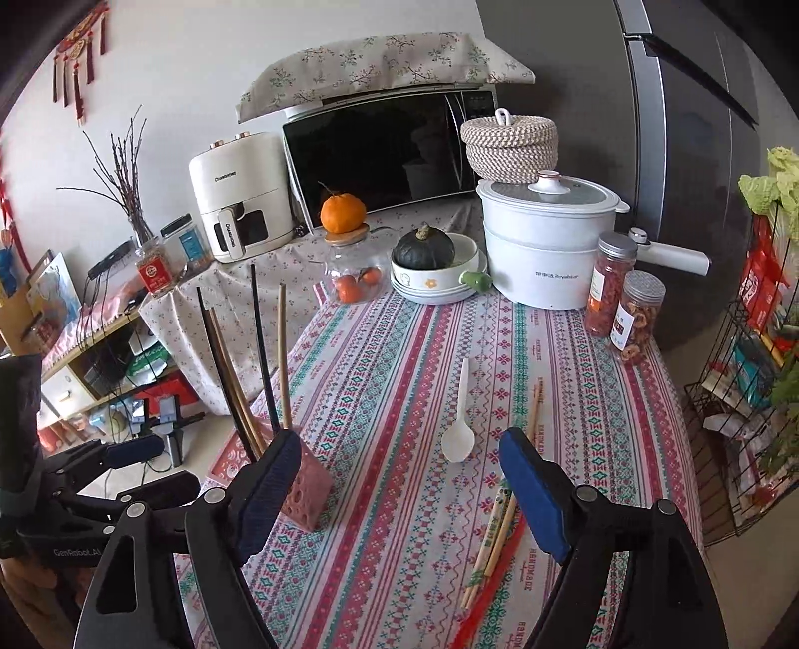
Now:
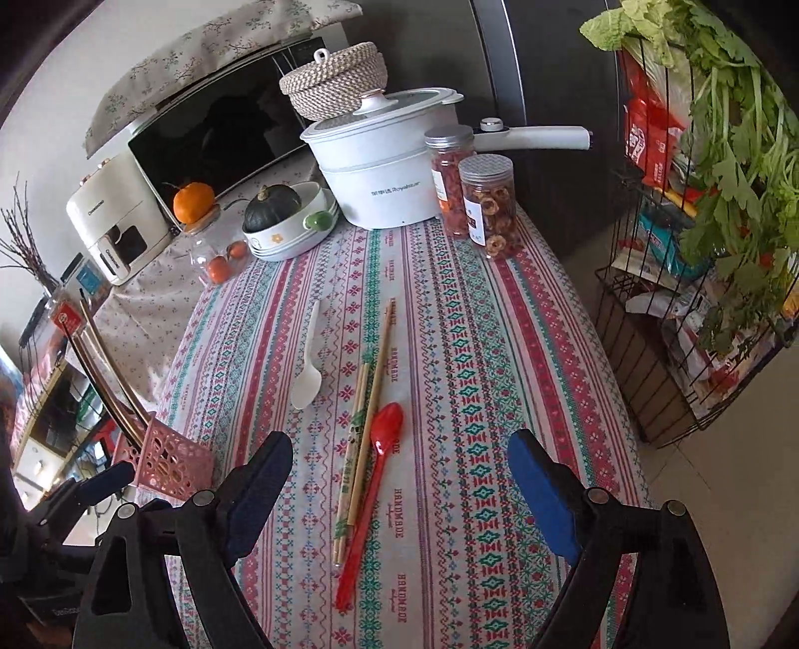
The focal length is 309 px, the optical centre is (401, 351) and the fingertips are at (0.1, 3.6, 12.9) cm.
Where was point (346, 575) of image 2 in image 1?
[470, 620]
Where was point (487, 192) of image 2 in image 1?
[640, 308]
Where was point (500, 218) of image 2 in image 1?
[641, 331]
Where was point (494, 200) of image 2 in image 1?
[645, 316]
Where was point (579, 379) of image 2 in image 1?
[677, 479]
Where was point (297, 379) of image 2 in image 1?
[447, 431]
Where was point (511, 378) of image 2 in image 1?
[631, 470]
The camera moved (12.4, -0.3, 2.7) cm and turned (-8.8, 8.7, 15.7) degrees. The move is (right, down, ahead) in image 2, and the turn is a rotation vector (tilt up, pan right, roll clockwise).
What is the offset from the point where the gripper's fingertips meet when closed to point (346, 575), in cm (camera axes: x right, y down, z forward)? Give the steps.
Same point in image 1: (470, 620)
Lens distortion: too large to triangulate
Depth by eye: about 19.1 cm
Right of the camera: about -4.3 cm
Down from the camera: about 17.5 cm
Offset = (right, down, depth) - fingertips = (-4.3, 17.5, 19.1) - (0.1, 3.6, 12.9) = (-4.4, 13.9, 6.2) cm
Is that point where the fingertips would close? no
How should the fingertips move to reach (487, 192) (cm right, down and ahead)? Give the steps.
Same point in image 1: (640, 308)
Lens distortion: too large to triangulate
Depth by eye: about 27.5 cm
Right of the camera: about 8.7 cm
Down from the camera: about -16.1 cm
Offset = (right, down, depth) - fingertips = (8.7, -16.1, 27.5) - (0.1, 3.6, 12.9) = (8.6, -19.7, 14.6) cm
Is that point where the fingertips would close? no
